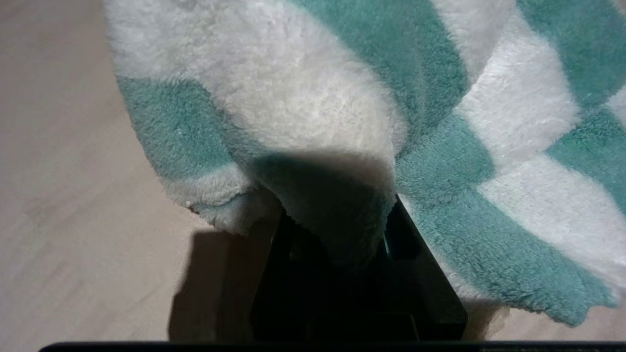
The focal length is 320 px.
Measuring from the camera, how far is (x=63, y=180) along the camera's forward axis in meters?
0.134

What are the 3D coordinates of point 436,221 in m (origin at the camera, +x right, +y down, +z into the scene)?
(0.050, 0.018, 0.127)

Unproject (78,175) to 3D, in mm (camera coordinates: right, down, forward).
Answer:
(-101, -1, 134)

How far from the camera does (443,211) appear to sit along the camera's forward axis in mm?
128

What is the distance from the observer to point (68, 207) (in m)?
0.133

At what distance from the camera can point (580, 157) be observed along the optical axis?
13.1 centimetres

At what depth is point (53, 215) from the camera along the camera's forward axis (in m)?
0.132

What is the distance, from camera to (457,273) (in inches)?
4.92

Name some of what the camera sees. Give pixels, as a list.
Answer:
- cloth (342, 112)

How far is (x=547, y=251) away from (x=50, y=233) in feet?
0.678

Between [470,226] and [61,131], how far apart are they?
17.7cm

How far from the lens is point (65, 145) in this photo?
0.443 ft

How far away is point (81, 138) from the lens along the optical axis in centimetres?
13.6

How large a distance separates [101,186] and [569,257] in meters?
0.200

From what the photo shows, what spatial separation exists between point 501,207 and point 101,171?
6.68 inches
